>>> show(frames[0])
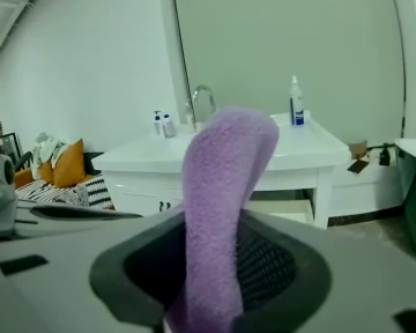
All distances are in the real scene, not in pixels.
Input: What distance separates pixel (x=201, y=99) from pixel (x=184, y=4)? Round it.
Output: roughly 27 inches
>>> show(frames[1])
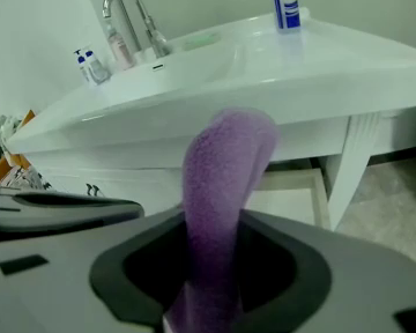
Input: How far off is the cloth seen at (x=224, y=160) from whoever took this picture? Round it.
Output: 4 inches, roughly.
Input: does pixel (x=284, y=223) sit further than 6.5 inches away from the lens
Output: Nope.
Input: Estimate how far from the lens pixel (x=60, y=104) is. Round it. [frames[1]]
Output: It's about 20 inches away.
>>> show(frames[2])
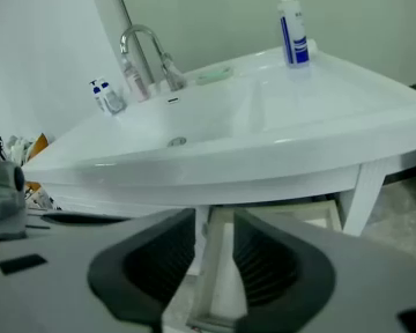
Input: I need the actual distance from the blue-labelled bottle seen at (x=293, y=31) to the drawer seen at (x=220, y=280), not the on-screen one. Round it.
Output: ~24 inches
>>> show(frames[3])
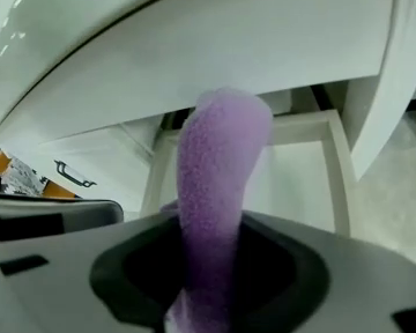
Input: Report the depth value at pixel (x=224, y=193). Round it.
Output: Looks like 3 inches.
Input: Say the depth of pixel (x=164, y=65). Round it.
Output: Maybe 4 inches.
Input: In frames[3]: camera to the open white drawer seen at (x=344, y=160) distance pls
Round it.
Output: Roughly 6 inches from the viewpoint.
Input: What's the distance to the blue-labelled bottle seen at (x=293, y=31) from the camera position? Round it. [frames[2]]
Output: Maybe 13 inches.
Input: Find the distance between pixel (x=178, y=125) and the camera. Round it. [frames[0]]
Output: I'd say 43 inches.
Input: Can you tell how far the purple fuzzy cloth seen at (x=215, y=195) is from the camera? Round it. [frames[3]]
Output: Estimated at 3 inches.
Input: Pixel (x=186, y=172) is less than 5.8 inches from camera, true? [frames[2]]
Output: Nope.
